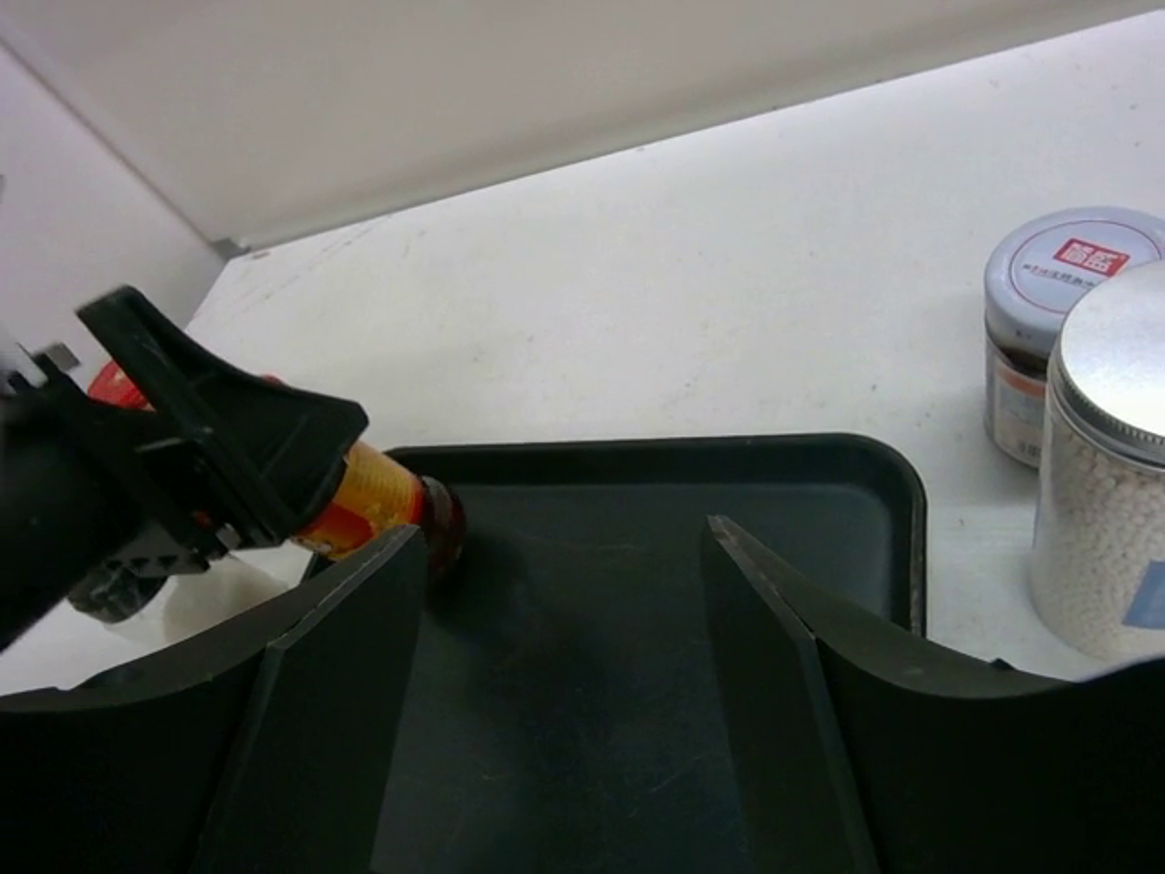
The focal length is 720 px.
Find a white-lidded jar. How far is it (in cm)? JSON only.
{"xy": [1053, 259], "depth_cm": 25.3}
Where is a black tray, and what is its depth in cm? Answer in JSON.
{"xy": [565, 745], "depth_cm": 32.8}
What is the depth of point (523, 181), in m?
0.63
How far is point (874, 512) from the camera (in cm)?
32.8
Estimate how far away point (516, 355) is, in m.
0.50
